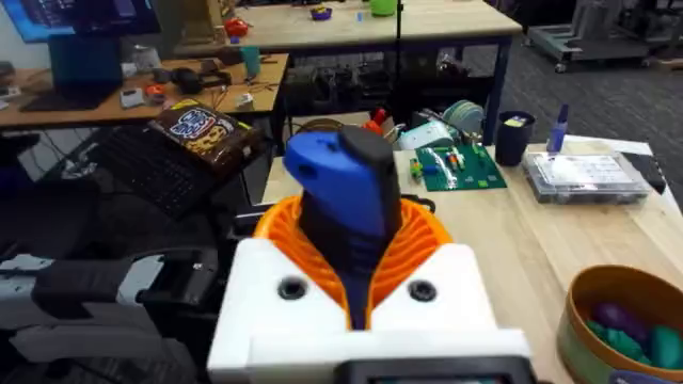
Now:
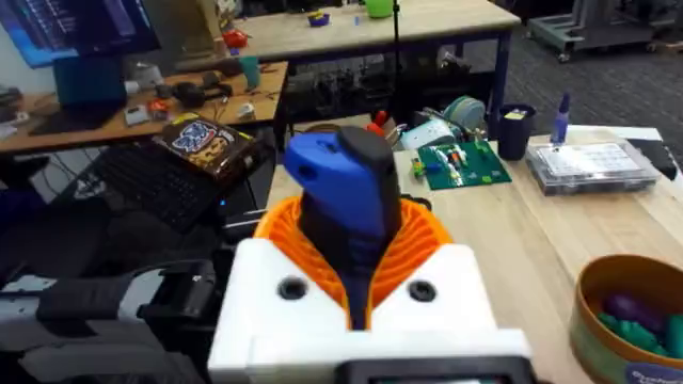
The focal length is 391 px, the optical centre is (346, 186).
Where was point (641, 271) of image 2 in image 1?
[630, 282]
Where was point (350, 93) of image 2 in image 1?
[348, 89]
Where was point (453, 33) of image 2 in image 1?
[454, 36]
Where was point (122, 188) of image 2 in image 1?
[115, 171]
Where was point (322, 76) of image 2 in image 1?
[321, 70]
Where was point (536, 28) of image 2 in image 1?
[535, 36]
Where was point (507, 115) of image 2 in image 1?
[506, 122]
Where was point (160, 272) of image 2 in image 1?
[160, 258]
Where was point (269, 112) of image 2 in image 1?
[268, 103]
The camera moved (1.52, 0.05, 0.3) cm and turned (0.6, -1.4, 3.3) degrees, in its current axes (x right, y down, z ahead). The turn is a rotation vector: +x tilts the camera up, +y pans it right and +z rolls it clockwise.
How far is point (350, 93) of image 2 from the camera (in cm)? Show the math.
In image 1: (348, 89)
Lens distortion: small
Without the rotation = (348, 89) rotated by (-0.6, 1.4, -3.3) degrees = (352, 93)
Shift in x = 352 - 350 = 2 px, too small to triangulate
Depth by eye: about 269.0 cm
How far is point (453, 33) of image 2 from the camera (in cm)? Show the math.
In image 1: (454, 36)
Lens distortion: small
Without the rotation = (454, 36) rotated by (-0.6, 1.4, -3.3) degrees = (455, 33)
Shift in x = 455 - 453 = 2 px, too small to triangulate
Depth by eye: about 203.2 cm
